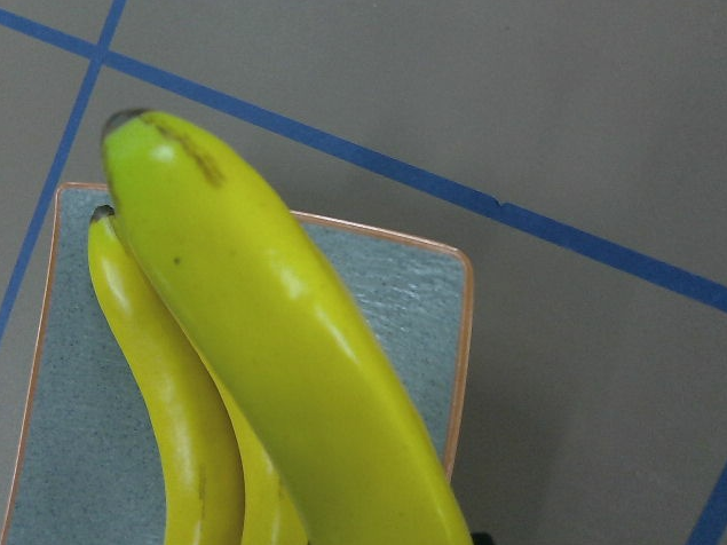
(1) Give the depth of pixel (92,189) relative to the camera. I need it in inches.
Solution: 10.1 inches
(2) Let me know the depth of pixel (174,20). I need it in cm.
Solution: 32.5 centimeters
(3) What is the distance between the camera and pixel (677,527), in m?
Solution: 0.227 meters
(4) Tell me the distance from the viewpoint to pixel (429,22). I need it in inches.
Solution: 10.7 inches
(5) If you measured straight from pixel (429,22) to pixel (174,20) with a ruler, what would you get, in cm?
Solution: 16.1 centimeters
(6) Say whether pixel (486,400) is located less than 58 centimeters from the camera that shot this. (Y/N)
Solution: Y
